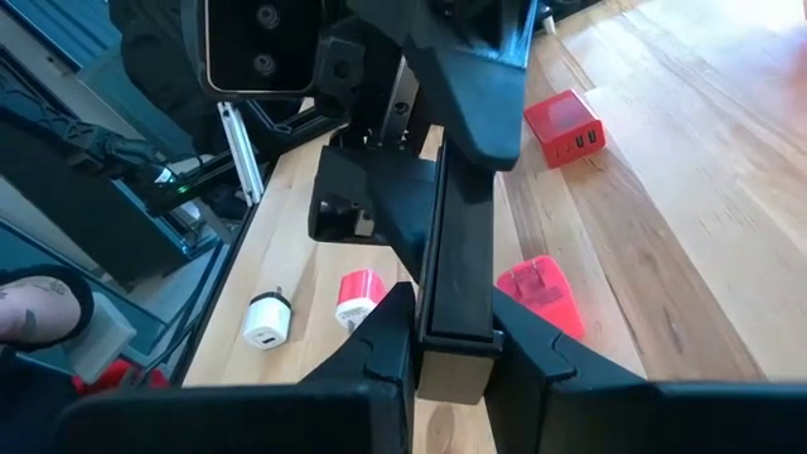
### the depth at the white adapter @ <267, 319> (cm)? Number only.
32.2

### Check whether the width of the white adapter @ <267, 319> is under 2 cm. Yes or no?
no

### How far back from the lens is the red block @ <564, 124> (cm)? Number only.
31.0

